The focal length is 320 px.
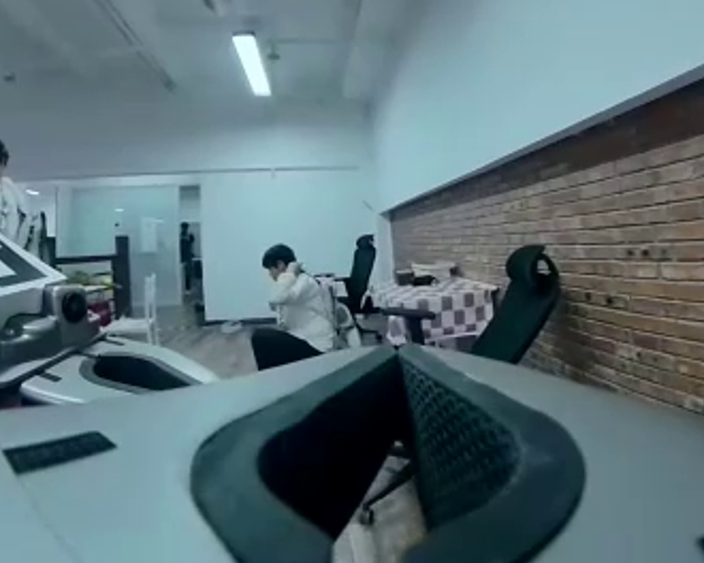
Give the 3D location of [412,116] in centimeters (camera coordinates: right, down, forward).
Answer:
(49.9, -138.7, 243.2)

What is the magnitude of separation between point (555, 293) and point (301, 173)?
3805mm

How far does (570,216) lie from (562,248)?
0.151m

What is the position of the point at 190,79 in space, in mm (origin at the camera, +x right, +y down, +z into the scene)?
(-2290, -2545, 3606)

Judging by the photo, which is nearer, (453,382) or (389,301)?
(453,382)

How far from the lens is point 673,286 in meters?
0.699

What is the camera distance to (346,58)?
3.091 m

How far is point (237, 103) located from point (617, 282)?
4.623 metres

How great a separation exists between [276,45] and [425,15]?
175.6 cm

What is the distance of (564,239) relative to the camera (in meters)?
1.152

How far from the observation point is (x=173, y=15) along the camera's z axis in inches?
90.63

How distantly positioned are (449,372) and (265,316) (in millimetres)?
4466

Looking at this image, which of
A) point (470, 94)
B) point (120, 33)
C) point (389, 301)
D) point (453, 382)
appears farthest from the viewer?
point (120, 33)

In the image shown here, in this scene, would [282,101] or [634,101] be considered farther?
[282,101]

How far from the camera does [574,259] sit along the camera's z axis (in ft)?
3.651

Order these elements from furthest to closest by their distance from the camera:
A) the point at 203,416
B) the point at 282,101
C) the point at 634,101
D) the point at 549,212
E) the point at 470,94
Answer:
the point at 282,101 → the point at 470,94 → the point at 549,212 → the point at 634,101 → the point at 203,416

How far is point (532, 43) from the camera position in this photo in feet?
2.893

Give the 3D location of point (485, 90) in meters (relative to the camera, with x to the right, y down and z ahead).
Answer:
(0.650, -0.917, 1.291)

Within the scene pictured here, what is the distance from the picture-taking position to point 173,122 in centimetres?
386.6

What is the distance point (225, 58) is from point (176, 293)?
3.150 metres

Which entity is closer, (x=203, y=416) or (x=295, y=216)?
(x=203, y=416)

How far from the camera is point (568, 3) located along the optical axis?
643 millimetres

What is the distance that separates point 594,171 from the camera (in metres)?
0.913
